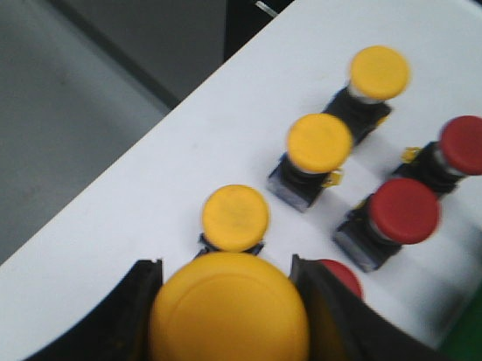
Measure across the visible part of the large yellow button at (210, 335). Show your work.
True size ≈ 3.7 cm
Opposite edges: (150, 335), (308, 335)
Size in pixels = 308 - 150 = 158 px
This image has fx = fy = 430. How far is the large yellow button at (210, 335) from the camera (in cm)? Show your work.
Depth = focal length × true size / size in pixels = 430 × 3.7 / 158 = 10.1 cm
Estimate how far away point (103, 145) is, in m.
1.17
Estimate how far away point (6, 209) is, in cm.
109.5
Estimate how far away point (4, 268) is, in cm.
29.3
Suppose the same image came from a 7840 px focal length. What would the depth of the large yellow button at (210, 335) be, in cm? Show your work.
Depth = focal length × true size / size in pixels = 7840 × 3.7 / 158 = 183.6 cm
